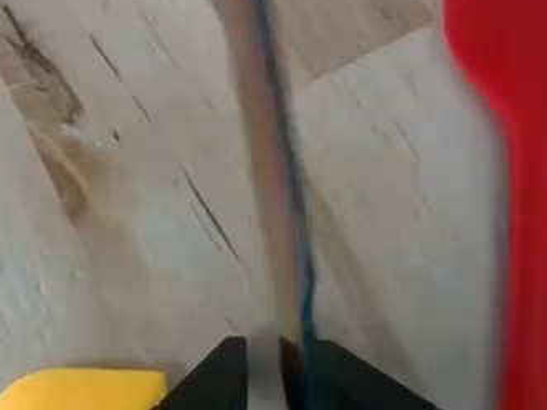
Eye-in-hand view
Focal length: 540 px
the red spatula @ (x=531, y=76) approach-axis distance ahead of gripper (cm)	0.7
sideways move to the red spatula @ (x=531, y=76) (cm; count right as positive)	+4.5
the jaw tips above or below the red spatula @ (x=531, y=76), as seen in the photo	below
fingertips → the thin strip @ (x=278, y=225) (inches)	1.2
